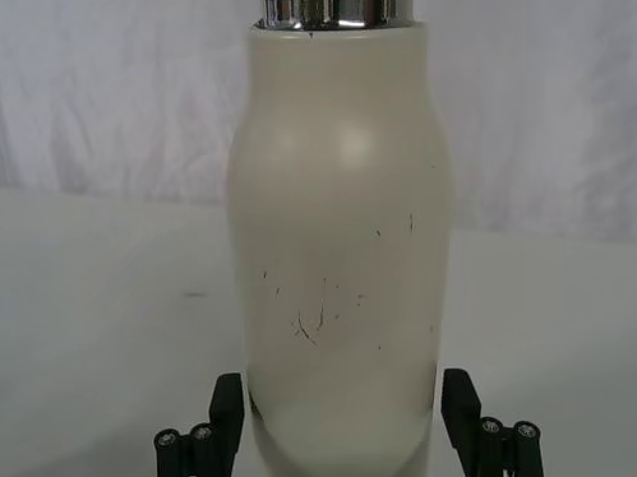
Measured from the camera, point <446, 114> is 48.2 cm away.
Between point <446, 114> and point <307, 142>, the distance is 39.8 cm.
Measured point to point, point <553, 453> and point <82, 325> are 32.4 cm apart.
The distance of point <52, 160> from point <169, 277> is about 33.0 cm.
Along the depth axis, point <93, 55> lies beyond point <307, 142> by 45.4 cm.
